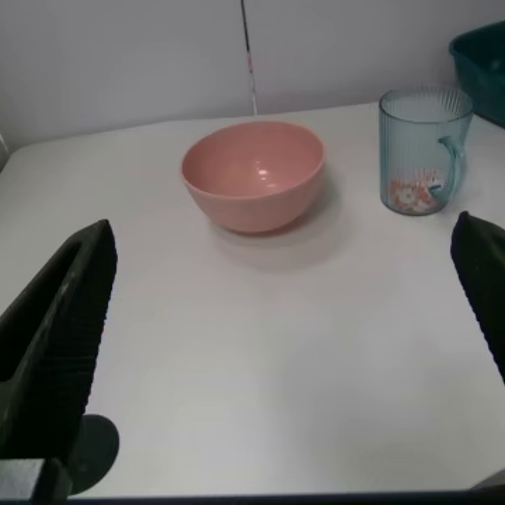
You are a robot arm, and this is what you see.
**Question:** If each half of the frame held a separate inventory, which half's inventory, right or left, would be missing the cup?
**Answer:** left

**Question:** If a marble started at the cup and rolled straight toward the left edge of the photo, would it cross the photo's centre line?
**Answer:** yes

